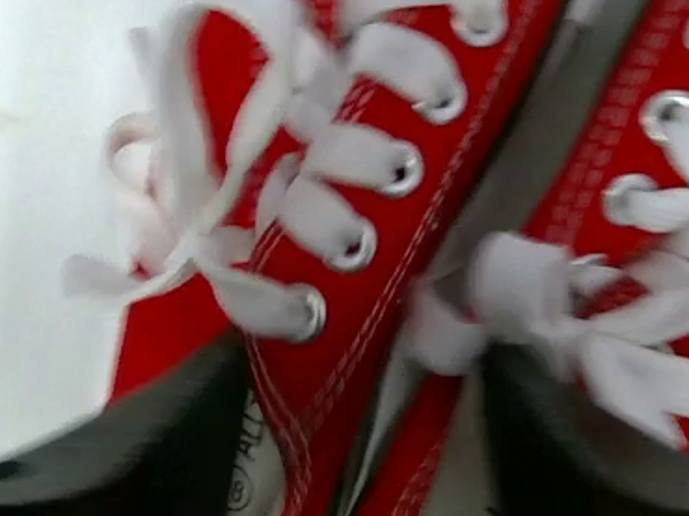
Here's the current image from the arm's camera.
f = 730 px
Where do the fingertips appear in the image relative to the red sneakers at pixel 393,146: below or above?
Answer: below
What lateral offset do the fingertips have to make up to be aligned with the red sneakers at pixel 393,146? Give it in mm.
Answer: right by 6 millimetres
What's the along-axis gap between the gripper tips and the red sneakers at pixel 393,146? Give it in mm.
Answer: around 14 millimetres
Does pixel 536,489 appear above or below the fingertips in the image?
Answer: below
